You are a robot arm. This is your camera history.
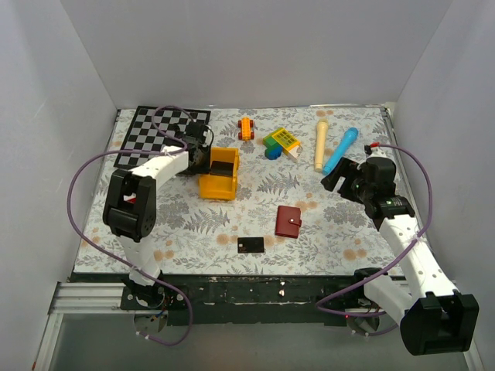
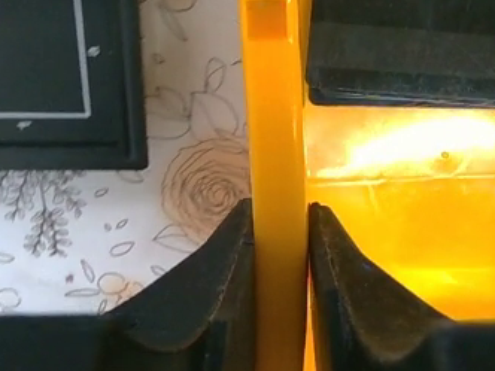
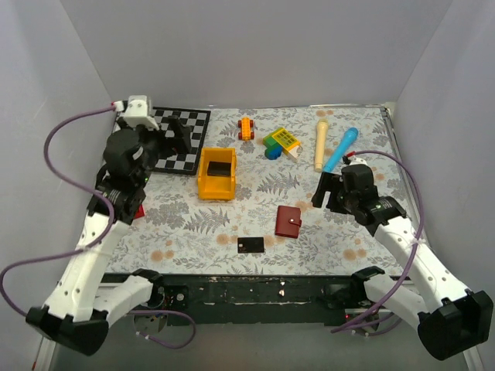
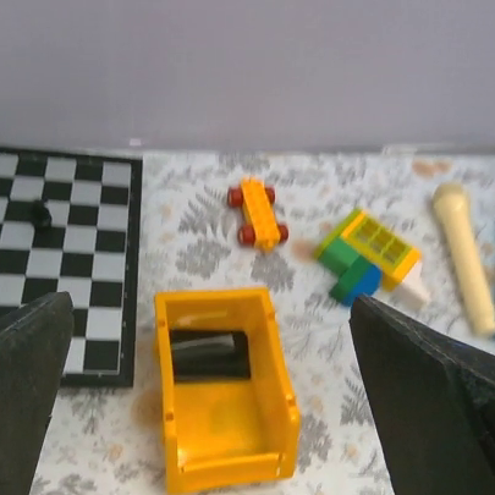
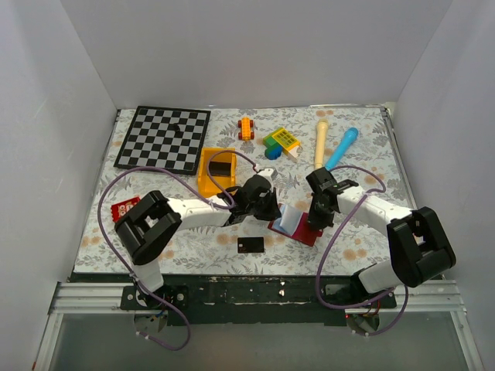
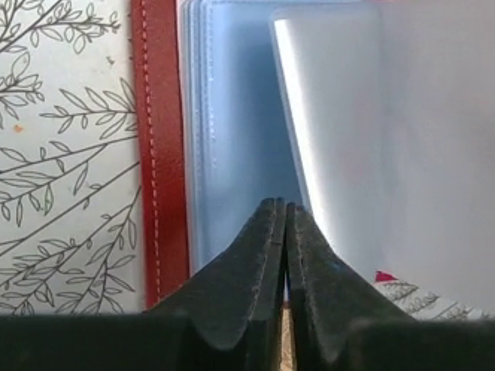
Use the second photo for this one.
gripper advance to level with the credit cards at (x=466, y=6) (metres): 0.050
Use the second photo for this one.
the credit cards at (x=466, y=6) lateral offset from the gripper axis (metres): right: 0.050
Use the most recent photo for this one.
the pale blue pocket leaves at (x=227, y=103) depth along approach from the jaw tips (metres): 0.035
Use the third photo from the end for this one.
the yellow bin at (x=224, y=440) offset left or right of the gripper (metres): right: 0.009
